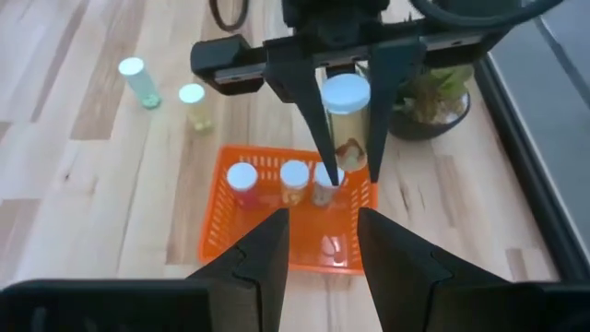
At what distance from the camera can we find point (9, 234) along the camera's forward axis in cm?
29.5

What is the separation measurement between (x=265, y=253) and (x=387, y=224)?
39 mm

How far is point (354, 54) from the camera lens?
0.182 meters

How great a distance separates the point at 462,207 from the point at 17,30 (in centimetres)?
64.0

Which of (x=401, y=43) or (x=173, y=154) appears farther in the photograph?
(x=173, y=154)

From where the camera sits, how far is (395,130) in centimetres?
35.8

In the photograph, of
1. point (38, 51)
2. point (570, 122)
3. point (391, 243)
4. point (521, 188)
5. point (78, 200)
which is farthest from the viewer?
point (570, 122)

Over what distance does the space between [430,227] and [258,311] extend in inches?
12.26

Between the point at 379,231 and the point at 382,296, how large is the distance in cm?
1.8

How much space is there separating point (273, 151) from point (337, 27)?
145 millimetres

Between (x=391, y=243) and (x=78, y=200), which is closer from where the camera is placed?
(x=391, y=243)

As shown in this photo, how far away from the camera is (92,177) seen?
0.329 metres

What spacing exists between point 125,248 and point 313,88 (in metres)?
0.252

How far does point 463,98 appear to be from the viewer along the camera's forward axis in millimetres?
330

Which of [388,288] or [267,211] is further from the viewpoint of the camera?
[267,211]

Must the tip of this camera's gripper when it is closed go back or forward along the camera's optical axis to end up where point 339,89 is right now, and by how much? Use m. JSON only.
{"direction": "forward", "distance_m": 0.055}

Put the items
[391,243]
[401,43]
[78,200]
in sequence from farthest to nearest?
[78,200]
[401,43]
[391,243]

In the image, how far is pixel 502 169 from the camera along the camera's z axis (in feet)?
1.198

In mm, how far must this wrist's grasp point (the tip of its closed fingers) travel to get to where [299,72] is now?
95

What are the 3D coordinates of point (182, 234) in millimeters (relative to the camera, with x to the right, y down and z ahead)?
(-116, 69, 306)

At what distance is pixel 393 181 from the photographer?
0.349 meters

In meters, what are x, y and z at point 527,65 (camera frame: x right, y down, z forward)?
(1.371, -0.605, 1.747)

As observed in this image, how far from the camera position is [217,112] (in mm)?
380

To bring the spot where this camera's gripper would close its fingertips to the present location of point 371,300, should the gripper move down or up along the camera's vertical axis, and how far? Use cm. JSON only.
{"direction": "down", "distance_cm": 11.0}

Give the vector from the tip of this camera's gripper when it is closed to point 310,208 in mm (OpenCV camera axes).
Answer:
(5, 26, 215)

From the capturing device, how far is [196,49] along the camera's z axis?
178 mm

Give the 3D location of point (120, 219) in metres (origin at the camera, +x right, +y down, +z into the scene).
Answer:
(-0.183, 0.054, 0.309)
